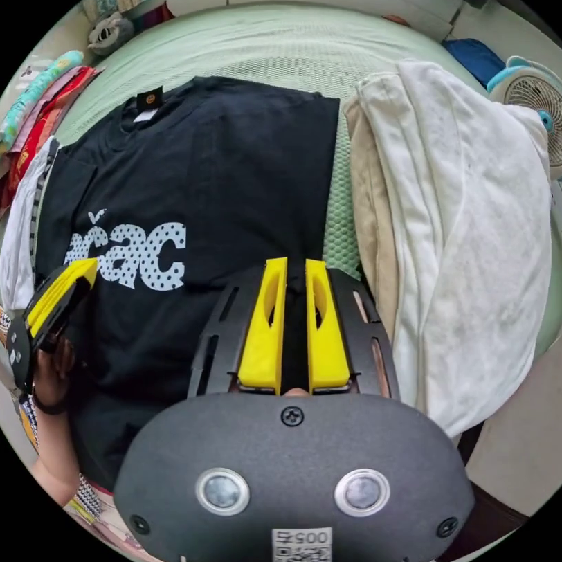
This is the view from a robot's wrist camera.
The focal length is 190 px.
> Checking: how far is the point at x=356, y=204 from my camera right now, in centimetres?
12.1 centimetres
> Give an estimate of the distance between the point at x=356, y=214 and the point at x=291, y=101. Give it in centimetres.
17.6 centimetres
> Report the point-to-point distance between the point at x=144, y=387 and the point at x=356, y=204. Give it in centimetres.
25.7 centimetres
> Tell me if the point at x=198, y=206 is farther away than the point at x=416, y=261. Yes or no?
Yes
